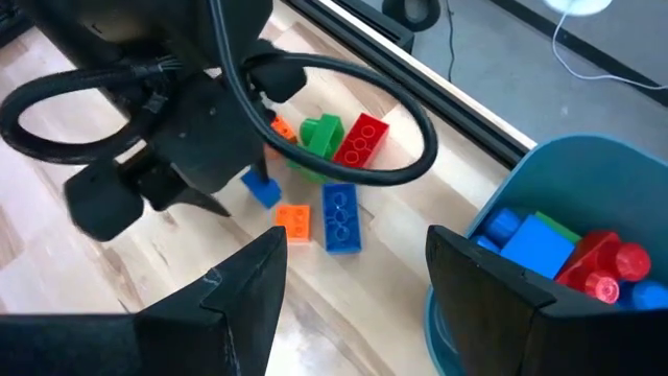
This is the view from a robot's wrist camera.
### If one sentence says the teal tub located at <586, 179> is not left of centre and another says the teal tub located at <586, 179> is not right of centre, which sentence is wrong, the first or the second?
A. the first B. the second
B.

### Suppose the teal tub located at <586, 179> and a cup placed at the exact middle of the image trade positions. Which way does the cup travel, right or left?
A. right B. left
A.

